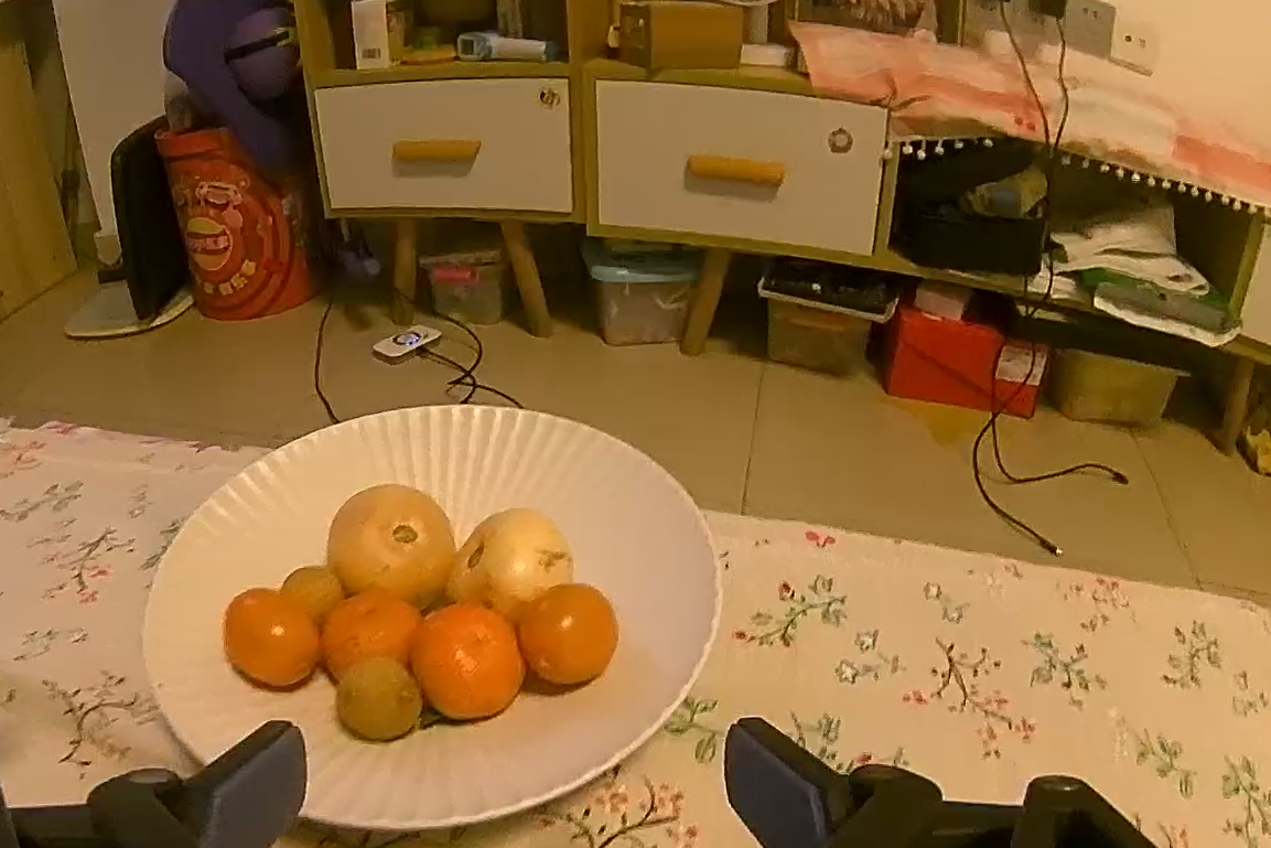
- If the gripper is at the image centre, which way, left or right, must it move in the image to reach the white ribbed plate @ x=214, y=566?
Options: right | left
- left
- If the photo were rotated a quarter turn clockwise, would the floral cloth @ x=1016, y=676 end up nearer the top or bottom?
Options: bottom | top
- bottom
